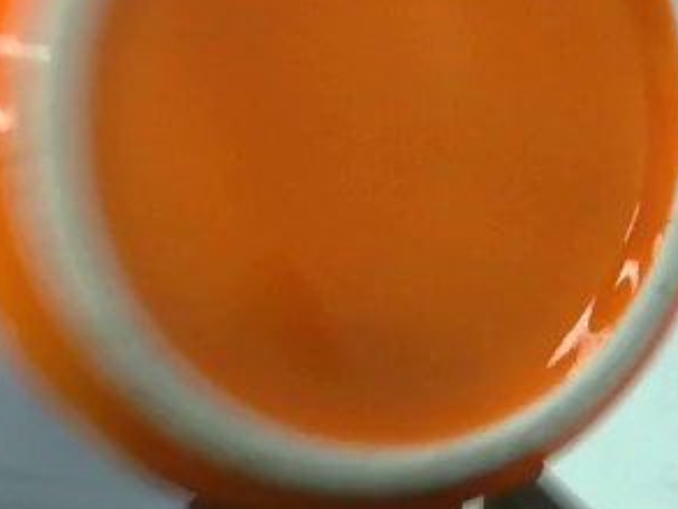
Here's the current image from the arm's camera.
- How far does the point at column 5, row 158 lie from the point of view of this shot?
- 0.084 m.
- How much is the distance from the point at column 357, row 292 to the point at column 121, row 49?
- 0.033 m.
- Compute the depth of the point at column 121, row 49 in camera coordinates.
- 0.088 m.
